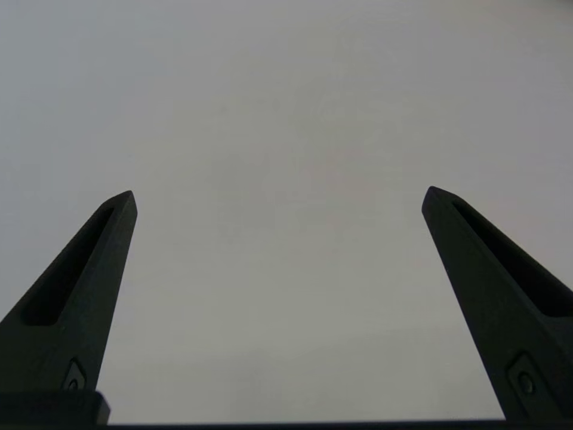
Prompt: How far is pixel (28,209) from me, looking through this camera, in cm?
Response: 26.3 centimeters.

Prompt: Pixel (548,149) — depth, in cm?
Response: 23.6 centimeters.

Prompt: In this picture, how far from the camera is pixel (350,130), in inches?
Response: 10.3 inches.

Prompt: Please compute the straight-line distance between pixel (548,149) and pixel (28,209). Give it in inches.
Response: 13.4 inches.

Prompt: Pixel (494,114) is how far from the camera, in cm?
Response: 25.5 centimeters.

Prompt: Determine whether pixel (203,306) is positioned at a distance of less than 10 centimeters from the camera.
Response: No.

